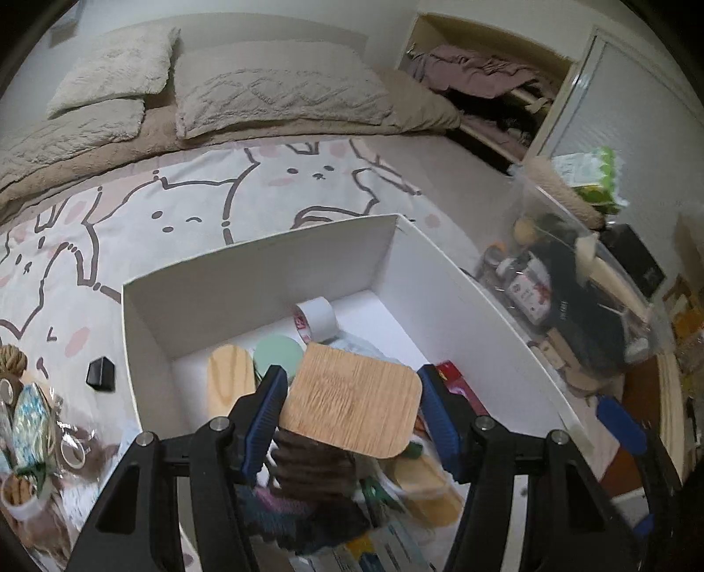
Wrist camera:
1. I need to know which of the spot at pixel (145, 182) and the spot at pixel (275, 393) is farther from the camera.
spot at pixel (145, 182)
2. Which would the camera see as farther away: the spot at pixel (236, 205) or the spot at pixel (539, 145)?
spot at pixel (539, 145)
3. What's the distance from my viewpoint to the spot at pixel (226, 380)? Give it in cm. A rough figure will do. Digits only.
21
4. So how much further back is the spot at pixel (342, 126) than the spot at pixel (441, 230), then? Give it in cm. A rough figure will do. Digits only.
19
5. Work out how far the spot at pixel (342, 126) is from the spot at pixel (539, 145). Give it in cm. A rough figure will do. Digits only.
69
